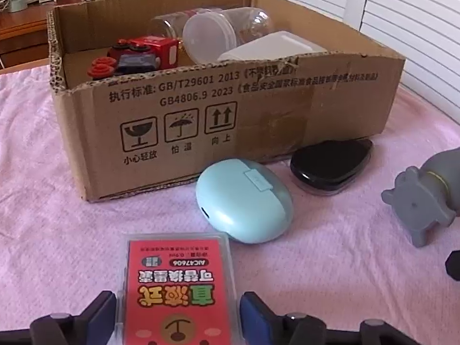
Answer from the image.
### Down or up in the picture: which way must the pale blue oval case at 243,198 go to end up at the white container at 211,33? Answer in JSON.
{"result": "up"}

### Which way must the cardboard box at 134,133 move to reach the pale blue oval case at 243,198, left or right? Answer in JSON.
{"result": "right"}

### in this photo, which way does the cardboard box at 134,133 have to slide to end up at the white container at 211,33: right or left? Answer in JSON.
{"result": "right"}

### Which direction on screen, down or up, brings the cardboard box at 134,133 to the white container at 211,33? Answer in JSON.
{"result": "up"}

### Relative to the photo, should the white container at 211,33 be pushed down or up so it arrives at the black teardrop-shaped case at 323,168? Answer in JSON.
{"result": "down"}

### is the pale blue oval case at 243,198 narrow enough for a gripper opening of 30 millimeters? Answer in JSON.
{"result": false}

### relative to the camera, is the white container at 211,33 farther or closer than the pale blue oval case at 243,198? Answer in JSON.
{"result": "farther"}

